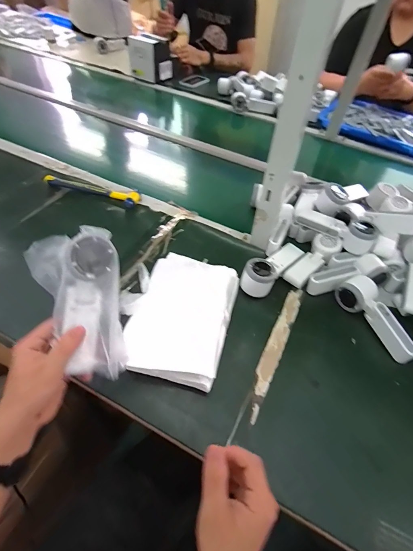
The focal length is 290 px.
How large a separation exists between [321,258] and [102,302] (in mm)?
453

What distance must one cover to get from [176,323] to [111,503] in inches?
13.74

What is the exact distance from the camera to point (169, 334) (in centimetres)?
47.5

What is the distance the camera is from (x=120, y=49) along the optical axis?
151.4 cm

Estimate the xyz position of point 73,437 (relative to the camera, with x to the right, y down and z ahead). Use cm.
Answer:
(-29.5, 36.1, 66.8)

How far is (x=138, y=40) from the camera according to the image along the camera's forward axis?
4.074 ft

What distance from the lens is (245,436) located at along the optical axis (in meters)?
0.415

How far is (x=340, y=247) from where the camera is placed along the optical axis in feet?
2.012

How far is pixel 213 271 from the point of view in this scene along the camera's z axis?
1.819 feet

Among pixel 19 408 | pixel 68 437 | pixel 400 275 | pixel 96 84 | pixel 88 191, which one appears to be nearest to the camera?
pixel 19 408

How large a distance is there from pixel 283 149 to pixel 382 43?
1301 mm

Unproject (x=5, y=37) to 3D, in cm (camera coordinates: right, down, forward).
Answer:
(-97.2, -115.3, 147.3)

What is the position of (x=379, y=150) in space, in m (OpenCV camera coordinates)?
(0.615, -0.442, 1.021)

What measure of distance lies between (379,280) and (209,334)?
362 mm

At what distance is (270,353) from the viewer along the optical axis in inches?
19.57

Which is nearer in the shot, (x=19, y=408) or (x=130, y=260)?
(x=19, y=408)

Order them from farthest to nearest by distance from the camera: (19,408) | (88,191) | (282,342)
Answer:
(88,191)
(282,342)
(19,408)

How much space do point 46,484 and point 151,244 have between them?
54.1cm

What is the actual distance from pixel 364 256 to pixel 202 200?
170.9 cm

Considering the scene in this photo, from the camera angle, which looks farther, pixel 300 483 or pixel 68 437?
pixel 68 437

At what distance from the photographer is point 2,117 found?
50.76 inches

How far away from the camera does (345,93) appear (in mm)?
972

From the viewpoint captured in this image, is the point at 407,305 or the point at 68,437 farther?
the point at 68,437
